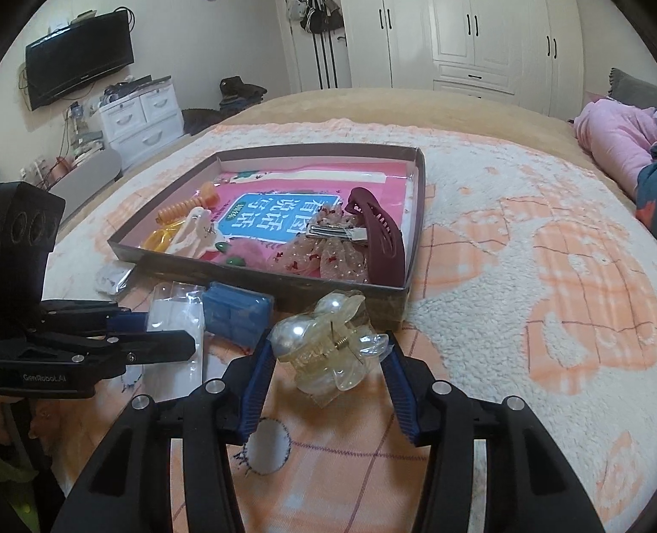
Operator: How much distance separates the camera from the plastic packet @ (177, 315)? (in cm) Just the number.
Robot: 14.4
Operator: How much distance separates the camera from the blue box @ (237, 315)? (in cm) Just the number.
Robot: 14.2
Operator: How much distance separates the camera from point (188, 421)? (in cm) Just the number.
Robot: 5.8
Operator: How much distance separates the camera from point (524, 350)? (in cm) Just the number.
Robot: 11.8
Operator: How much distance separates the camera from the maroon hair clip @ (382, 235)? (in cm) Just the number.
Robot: 17.8
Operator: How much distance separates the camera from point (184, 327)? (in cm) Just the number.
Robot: 14.1
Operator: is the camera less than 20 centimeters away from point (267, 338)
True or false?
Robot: True
